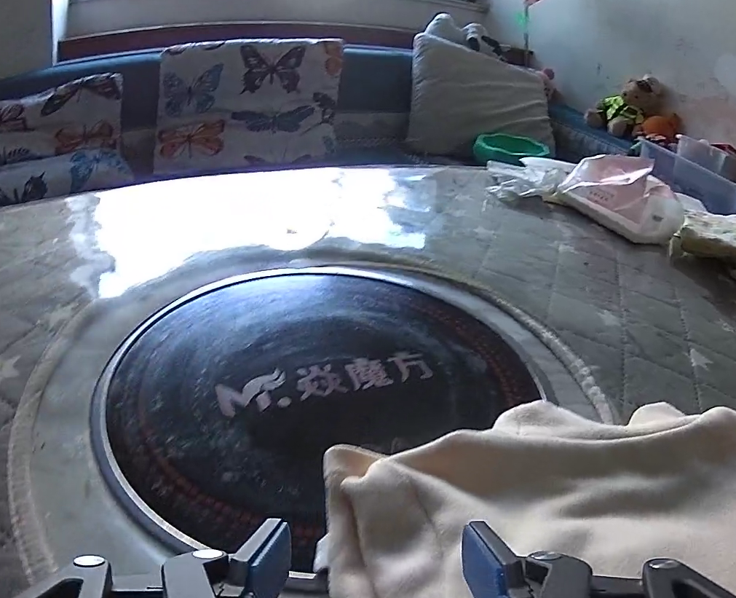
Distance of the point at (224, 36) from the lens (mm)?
1942 mm
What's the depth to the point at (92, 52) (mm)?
1705 mm
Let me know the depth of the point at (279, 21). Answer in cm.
207.2 cm
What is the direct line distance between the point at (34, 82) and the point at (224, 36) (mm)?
787 mm
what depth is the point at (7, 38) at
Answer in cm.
139.7 cm
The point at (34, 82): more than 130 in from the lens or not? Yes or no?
no
